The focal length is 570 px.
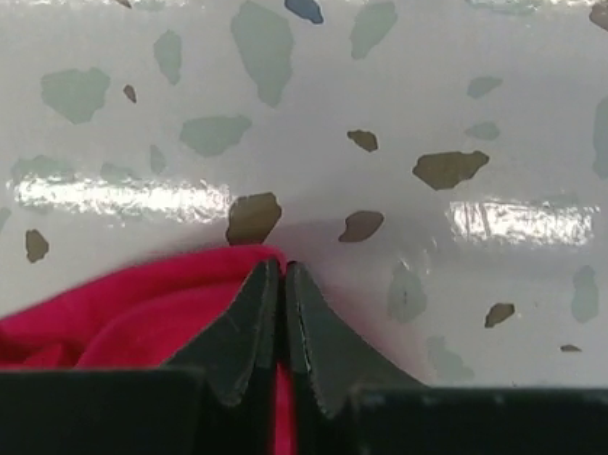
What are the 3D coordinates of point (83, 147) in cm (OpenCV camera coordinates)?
(-6.6, -2.4, 16.7)

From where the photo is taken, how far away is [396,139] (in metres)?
0.15

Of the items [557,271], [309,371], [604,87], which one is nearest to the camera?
[309,371]

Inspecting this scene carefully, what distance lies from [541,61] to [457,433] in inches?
5.11

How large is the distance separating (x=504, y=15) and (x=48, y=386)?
0.14 metres

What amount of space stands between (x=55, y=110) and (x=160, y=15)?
1.73 inches

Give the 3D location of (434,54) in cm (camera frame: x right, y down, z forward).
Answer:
(3.3, -4.4, 14.3)

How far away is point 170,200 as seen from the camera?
0.556ft

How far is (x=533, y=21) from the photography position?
136mm

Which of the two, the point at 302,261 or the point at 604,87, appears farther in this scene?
the point at 302,261

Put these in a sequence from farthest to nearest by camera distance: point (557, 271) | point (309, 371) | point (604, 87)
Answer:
point (557, 271) → point (604, 87) → point (309, 371)

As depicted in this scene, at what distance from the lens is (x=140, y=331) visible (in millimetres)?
174

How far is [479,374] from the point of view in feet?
0.59

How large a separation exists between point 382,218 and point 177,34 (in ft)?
0.25

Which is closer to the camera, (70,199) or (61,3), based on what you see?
(61,3)

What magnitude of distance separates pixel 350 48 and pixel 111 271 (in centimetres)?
10.3

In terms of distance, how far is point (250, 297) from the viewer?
11.4cm

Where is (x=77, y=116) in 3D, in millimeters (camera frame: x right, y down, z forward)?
(-66, -32, 163)

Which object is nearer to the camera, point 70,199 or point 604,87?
point 604,87

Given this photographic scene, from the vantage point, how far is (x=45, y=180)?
0.17 meters

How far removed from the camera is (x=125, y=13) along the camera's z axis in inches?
5.87

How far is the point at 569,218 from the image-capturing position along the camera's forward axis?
15.5cm

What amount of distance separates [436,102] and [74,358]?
0.469 ft
